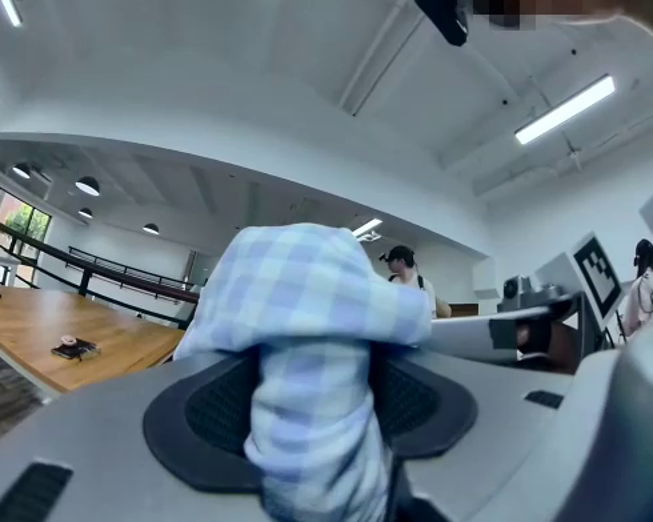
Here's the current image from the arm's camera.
The nearer to the camera, of the surface at (252, 187) and the surface at (141, 151), is the surface at (141, 151).
Measured from the camera, the farther of the surface at (491, 163) and the surface at (187, 237) is the surface at (187, 237).
The distance between the camera and the surface at (453, 215) comes out to 256 cm.
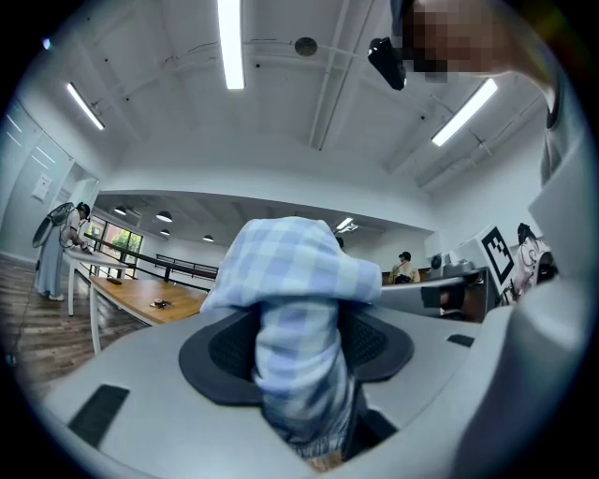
The nearer to the camera, of the surface at (188, 278) and the surface at (315, 195), is the surface at (315, 195).
Measured from the camera, the farther of the surface at (184, 310) and the surface at (184, 222) is the surface at (184, 222).
The distance between the camera and the surface at (422, 168) comes out to 221 cm.
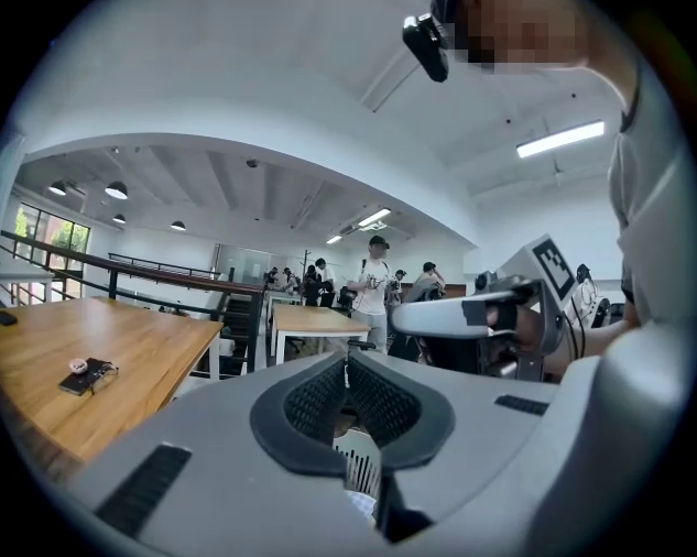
The nearer to the camera, of the surface at (199, 345) and the surface at (254, 132), is the surface at (199, 345).
Measured from the camera, the farther of the surface at (426, 232) and the surface at (359, 143) is the surface at (426, 232).
The distance between the camera and the surface at (325, 203) comes out to 479 cm.
